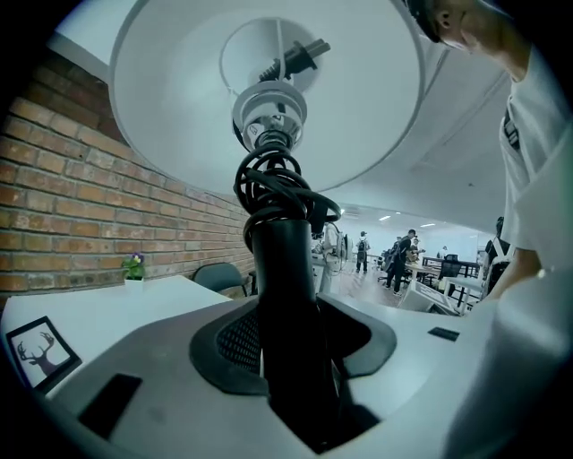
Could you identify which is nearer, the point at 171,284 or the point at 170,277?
the point at 171,284

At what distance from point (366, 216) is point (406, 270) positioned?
2.232m

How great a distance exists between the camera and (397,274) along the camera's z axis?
9.419 ft

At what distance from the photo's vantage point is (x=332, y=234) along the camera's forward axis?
1.732m

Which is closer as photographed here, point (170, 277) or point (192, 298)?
point (192, 298)

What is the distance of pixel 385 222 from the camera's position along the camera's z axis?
13.793 ft

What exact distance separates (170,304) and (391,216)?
559.3 cm

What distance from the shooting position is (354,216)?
4.572 metres

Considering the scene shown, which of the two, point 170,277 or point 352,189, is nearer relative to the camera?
point 170,277

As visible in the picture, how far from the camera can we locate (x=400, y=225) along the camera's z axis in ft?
13.127

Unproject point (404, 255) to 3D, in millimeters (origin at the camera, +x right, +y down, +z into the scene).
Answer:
(3006, 666, 2859)

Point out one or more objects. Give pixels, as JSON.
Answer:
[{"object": "stiff stem", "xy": [281, 269]}]

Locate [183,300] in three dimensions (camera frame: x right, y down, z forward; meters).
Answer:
(-0.404, 0.274, 0.405)

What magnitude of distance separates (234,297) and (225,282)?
388 millimetres

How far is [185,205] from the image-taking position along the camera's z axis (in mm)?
611

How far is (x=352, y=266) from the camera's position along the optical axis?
4587mm

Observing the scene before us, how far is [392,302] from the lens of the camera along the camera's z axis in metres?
2.224

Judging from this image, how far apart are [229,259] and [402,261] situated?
3.933 m
